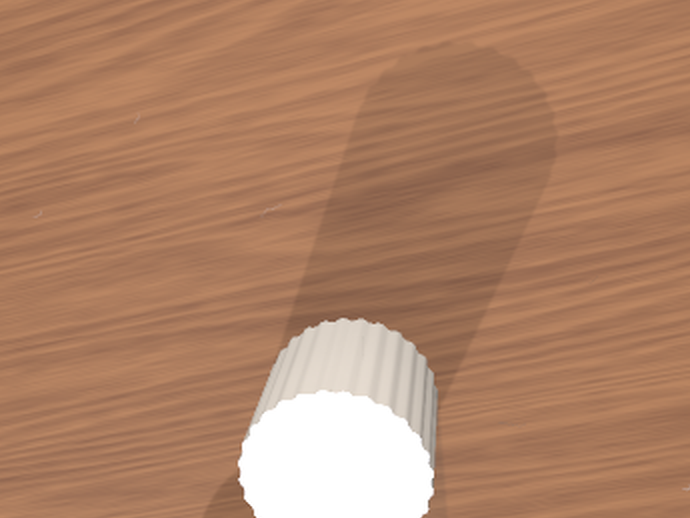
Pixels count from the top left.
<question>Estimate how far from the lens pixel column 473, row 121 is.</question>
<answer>18.5 cm</answer>
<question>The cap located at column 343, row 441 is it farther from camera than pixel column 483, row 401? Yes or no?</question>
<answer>no</answer>
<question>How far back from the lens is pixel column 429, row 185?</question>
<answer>19.1 cm</answer>
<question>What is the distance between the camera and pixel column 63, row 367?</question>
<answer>21.7 cm</answer>
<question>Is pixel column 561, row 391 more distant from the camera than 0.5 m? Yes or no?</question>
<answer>no</answer>
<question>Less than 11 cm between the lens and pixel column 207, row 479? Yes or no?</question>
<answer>no</answer>
